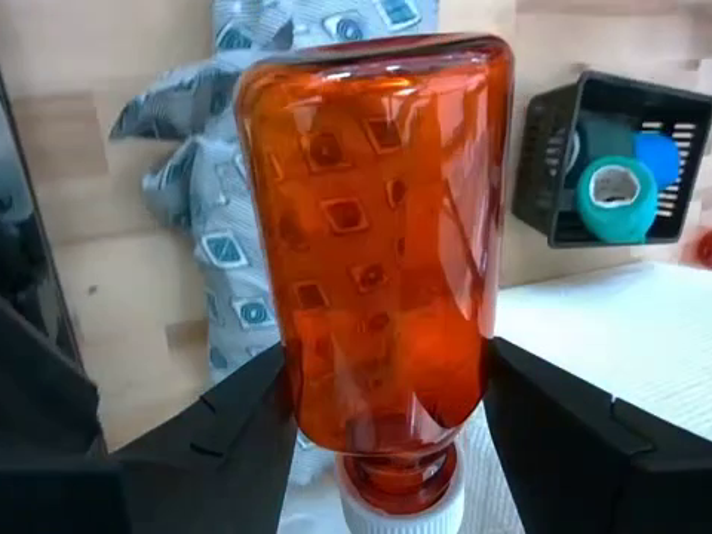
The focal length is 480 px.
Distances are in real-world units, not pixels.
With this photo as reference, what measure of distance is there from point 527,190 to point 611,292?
0.121 m

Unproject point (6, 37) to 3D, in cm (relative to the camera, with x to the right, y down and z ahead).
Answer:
(-15.3, -10.0, 20.6)

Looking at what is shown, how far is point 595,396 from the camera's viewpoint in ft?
0.247

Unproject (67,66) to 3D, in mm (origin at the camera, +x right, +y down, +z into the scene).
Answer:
(-133, -93, 219)

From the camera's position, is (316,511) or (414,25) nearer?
(414,25)

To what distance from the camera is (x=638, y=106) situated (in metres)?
0.354

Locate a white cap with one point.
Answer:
(393, 524)

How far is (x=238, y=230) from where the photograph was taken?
20.7 centimetres

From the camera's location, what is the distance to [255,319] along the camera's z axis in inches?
8.68

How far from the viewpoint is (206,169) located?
20.4 cm

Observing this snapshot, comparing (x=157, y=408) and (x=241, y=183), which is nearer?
(x=241, y=183)

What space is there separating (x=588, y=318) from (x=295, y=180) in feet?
1.039

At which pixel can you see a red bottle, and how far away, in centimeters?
[376,223], 7.7 centimeters

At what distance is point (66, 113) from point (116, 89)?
0.084 ft

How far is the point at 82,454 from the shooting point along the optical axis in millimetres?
121

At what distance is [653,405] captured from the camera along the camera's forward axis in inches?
9.00

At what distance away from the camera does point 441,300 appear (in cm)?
8.3

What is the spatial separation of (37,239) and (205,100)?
0.096m

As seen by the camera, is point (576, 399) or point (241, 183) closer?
point (576, 399)
